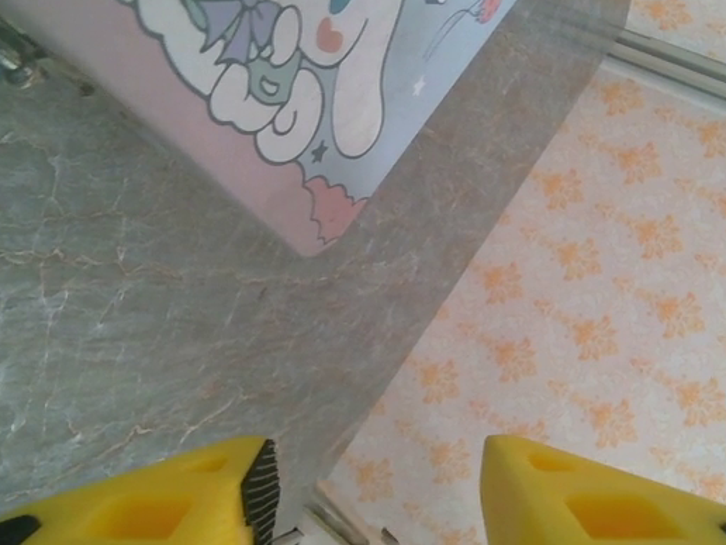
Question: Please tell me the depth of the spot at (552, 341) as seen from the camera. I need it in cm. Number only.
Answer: 64.8

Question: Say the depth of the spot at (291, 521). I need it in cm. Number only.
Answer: 60.5

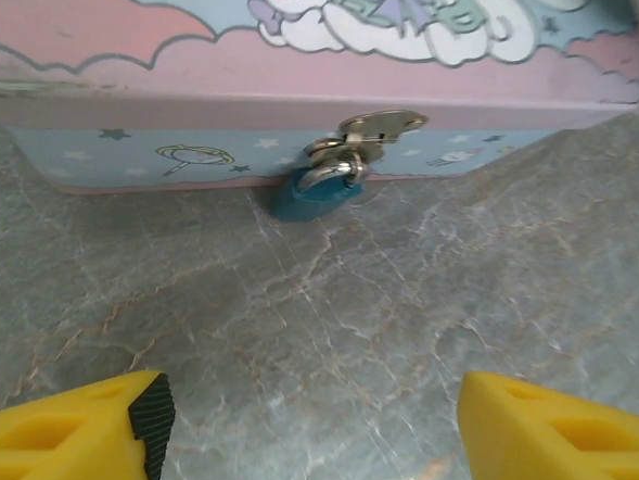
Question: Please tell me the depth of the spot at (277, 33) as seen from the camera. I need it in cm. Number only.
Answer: 8.2

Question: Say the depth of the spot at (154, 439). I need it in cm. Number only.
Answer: 8.7

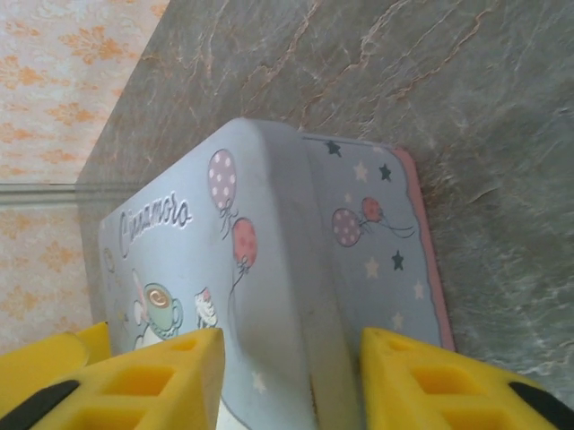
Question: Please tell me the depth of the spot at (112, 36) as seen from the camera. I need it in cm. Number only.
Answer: 33.2

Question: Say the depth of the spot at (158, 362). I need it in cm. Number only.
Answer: 7.2

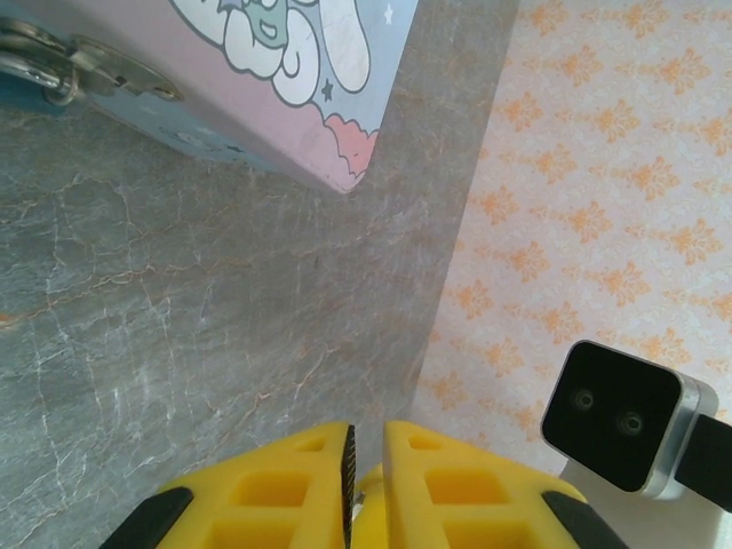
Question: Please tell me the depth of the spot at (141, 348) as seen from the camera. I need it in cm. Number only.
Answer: 18.4

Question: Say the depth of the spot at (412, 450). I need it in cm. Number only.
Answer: 7.7

